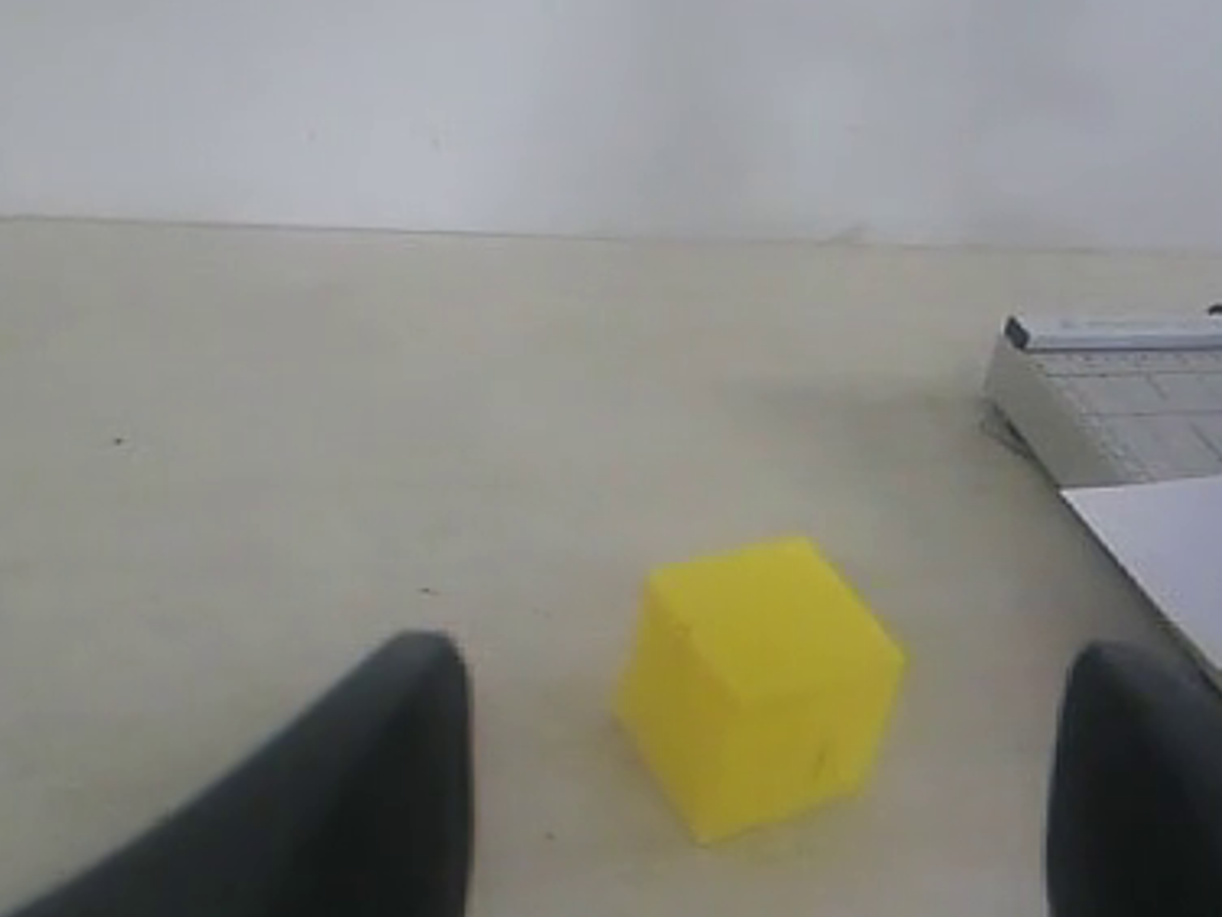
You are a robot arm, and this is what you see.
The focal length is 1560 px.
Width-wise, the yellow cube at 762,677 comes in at 9 cm.
